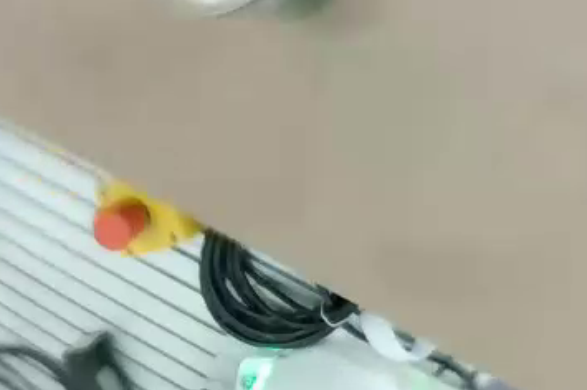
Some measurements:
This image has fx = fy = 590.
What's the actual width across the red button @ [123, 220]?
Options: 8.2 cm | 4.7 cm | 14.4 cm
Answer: 4.7 cm
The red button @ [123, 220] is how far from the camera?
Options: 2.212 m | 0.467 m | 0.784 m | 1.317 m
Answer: 0.467 m
